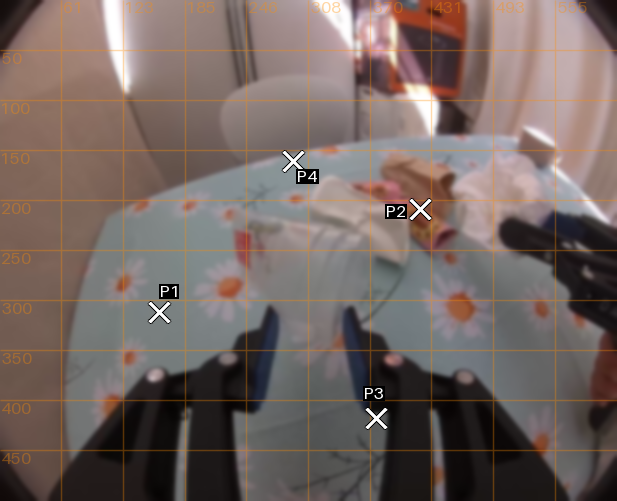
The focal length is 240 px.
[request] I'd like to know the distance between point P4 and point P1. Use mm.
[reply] 266
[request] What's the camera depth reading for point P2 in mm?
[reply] 211
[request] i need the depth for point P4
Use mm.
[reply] 340
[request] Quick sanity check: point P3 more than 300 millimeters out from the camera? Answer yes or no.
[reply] no
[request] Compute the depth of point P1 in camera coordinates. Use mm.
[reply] 186
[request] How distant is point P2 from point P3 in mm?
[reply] 181
